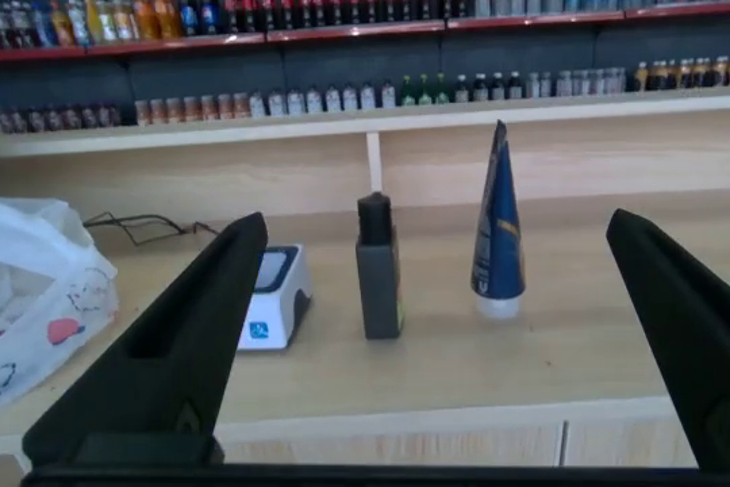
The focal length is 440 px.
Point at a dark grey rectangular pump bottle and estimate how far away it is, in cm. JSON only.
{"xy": [377, 276], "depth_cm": 39.9}
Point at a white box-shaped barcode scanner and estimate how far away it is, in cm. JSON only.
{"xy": [281, 292], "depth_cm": 41.6}
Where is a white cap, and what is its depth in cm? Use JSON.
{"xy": [499, 309], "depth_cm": 43.8}
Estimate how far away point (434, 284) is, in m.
0.540
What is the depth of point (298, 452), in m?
0.351
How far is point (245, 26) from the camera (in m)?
1.826
